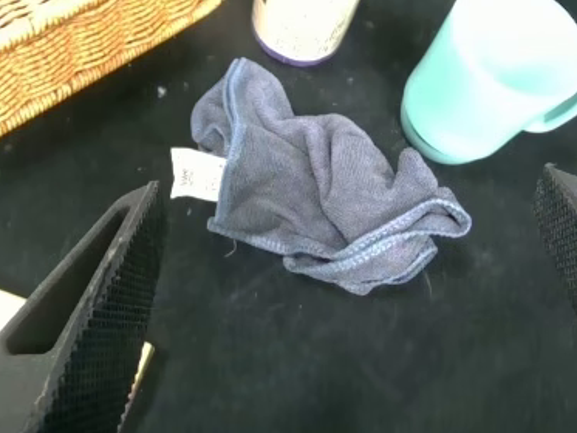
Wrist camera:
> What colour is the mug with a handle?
Pale turquoise or mint green
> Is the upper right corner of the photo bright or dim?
Bright, almost washed out
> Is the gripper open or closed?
The gripper is open, with its fingers wide apart.
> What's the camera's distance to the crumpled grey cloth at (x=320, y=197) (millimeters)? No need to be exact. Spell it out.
two hundred fifty-eight millimetres
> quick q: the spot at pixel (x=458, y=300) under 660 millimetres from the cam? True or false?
true
